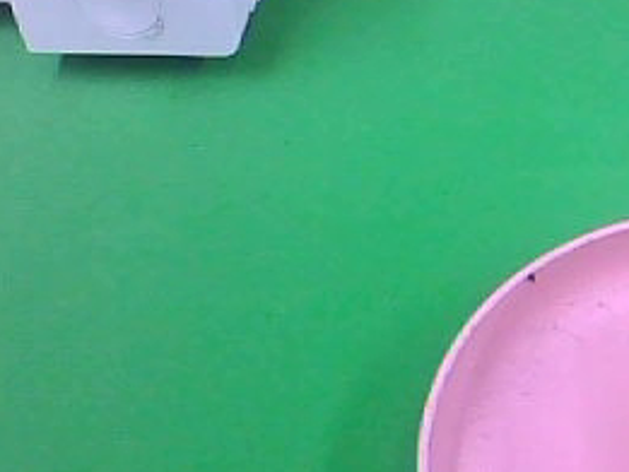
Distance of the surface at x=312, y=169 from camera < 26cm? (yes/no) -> No.
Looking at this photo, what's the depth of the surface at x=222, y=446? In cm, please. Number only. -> 40.7
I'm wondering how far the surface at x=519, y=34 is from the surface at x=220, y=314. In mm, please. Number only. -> 191
